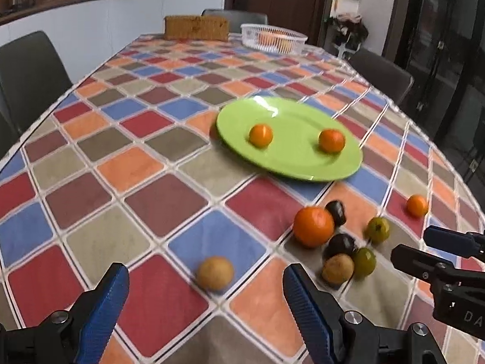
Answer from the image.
Given the wicker box at (207, 28) and the green plate at (295, 155), the farther one from the lens is the wicker box.
The actual distance between the small orange at (313, 228) and the white basket at (262, 37) is close to 82.1 cm.
Measured across, the tan round fruit at (214, 274) comes to 2.6 cm.
